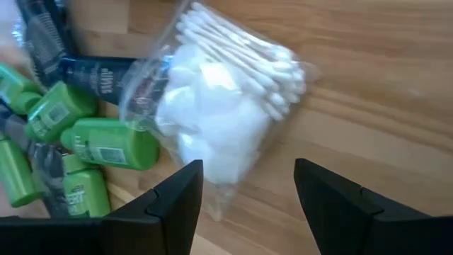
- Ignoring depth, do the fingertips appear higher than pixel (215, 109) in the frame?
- No.
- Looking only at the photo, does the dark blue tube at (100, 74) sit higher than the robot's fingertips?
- Yes.
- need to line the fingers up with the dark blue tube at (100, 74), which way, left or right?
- Left.
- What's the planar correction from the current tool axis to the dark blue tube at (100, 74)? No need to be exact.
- Shift 0.11 m to the left and 0.03 m up.
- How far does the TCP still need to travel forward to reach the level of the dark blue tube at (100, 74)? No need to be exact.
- Something like 0.08 m.
